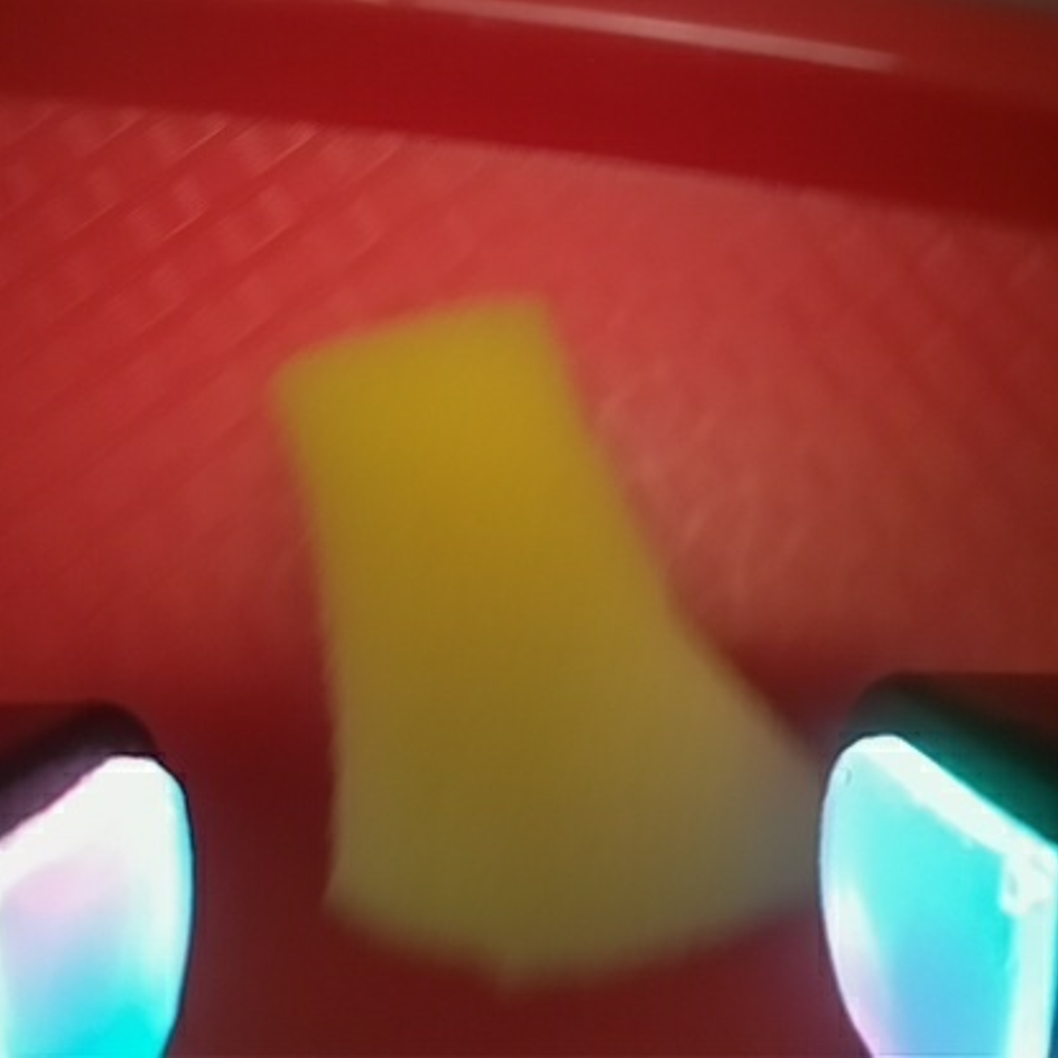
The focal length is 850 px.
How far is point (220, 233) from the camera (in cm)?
12.6
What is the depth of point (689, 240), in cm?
12.5
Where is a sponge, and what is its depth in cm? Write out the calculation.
Pixel: (500, 651)
Opposite edges: (511, 304), (582, 971)
Size in pixels = sqrt((582 - 511)^2 + (971 - 304)^2) = 671 px
Physical size: about 9.4 cm
Distance from the camera = focal length * physical size / size in pixels = 850 * 9.4 / 671 = 11.9 cm
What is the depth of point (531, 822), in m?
0.115
